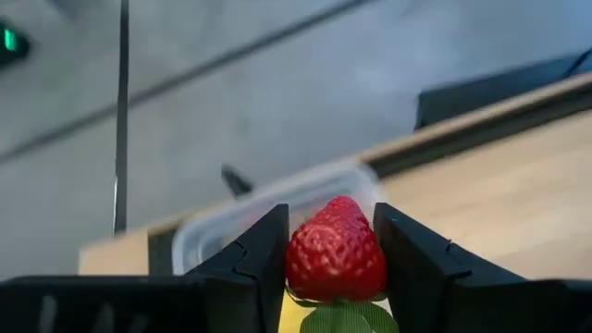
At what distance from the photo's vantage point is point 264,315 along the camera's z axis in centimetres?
6.8

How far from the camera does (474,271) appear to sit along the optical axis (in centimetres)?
6.0

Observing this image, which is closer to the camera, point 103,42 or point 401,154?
point 401,154

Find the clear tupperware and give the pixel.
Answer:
(231,227)

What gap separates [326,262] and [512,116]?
0.326m

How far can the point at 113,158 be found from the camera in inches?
62.25

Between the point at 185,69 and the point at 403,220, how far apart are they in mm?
1880

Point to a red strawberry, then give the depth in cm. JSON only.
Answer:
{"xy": [335, 254], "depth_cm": 7.9}

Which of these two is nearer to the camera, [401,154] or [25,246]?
[401,154]

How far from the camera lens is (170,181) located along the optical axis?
1.413 m

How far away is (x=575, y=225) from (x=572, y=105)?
120mm

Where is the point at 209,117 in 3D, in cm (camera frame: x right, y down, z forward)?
(-45.6, -26.5, 152.9)

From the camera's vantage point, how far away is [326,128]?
1327 millimetres

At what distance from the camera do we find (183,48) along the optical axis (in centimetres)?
181.7

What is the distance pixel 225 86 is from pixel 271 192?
4.784 ft

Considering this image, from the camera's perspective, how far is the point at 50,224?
1.493 meters

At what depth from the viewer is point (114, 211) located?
142.8 centimetres

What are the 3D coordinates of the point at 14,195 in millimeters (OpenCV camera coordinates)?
(-1592, 144, 1659)

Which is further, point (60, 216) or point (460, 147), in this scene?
point (60, 216)
